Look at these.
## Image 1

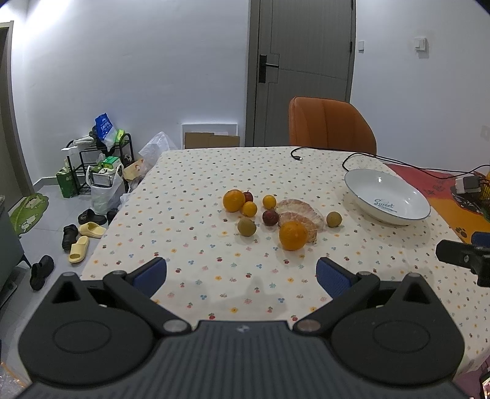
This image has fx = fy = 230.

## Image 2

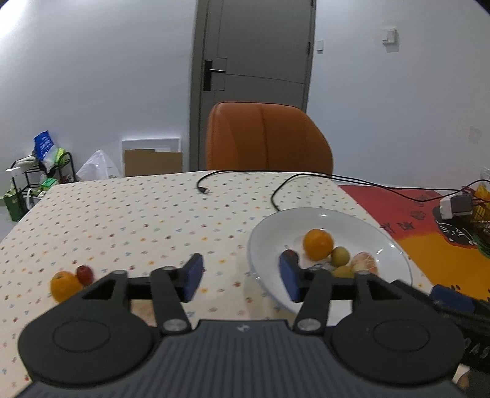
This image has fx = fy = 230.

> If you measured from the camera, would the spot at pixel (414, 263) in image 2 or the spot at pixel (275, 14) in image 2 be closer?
spot at pixel (414, 263) in image 2
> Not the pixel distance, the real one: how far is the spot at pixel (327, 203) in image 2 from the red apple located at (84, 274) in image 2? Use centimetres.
43.0
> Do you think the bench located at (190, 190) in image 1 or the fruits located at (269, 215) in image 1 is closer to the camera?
fruits
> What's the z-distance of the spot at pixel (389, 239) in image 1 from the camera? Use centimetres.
33.6
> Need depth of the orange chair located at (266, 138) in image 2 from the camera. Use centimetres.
70.7
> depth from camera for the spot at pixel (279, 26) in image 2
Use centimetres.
129.2
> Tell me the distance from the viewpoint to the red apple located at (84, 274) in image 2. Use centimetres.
20.7
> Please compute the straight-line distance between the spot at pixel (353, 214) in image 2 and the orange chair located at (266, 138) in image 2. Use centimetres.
40.6
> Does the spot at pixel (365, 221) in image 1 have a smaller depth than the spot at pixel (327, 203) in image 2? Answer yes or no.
Yes.
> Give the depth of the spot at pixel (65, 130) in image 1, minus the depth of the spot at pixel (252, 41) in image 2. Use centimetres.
31.2
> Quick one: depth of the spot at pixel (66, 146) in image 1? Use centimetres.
155.0
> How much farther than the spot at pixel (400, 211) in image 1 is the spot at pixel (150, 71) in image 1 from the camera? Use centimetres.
108.7
